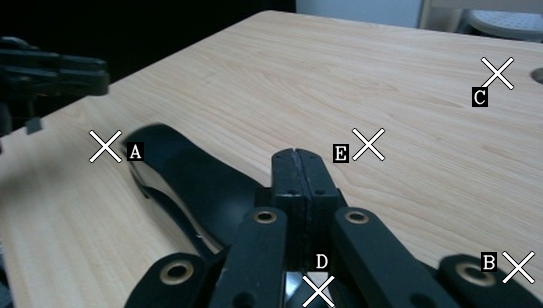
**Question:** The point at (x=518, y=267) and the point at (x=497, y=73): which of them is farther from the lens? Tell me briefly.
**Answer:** The point at (x=497, y=73) is more distant.

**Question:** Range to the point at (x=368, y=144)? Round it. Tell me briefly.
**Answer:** 28 cm from the camera.

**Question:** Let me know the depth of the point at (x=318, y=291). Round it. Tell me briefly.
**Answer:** Roughly 17 cm.

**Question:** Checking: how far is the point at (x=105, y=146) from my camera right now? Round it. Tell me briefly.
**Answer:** It's roughly 35 cm from the lens.

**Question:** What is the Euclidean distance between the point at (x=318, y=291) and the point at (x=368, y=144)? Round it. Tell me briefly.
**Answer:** It comes to 16 cm.

